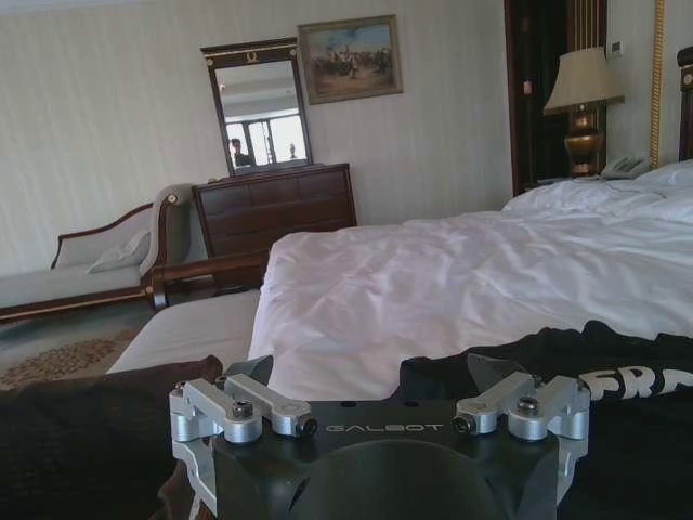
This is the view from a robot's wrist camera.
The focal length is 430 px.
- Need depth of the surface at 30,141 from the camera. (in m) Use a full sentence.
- The depth of the surface at 30,141 is 3.21 m.
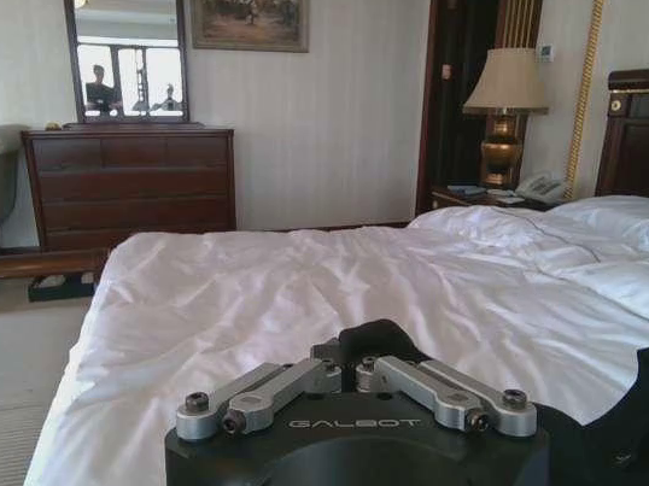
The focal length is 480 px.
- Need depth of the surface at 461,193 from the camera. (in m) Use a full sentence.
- The depth of the surface at 461,193 is 2.44 m.
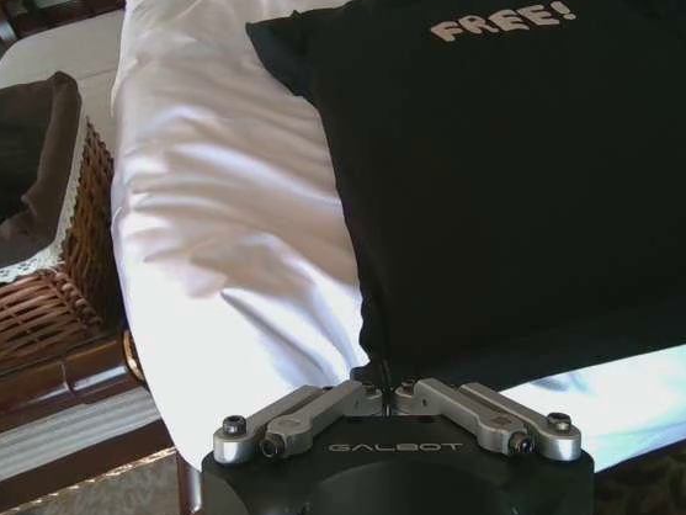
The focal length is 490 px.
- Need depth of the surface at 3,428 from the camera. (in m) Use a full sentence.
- The depth of the surface at 3,428 is 0.38 m.
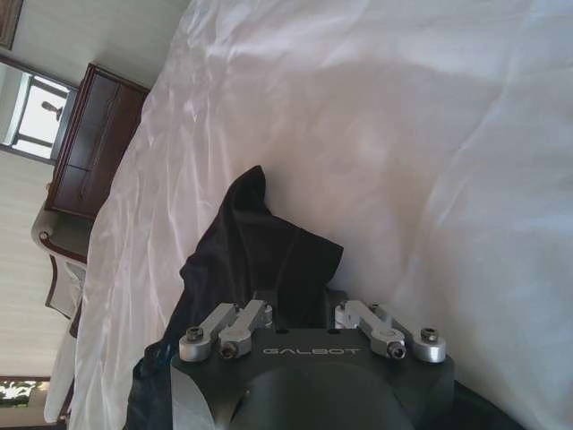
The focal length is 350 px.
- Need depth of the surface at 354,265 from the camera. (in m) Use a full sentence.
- The depth of the surface at 354,265 is 0.22 m.
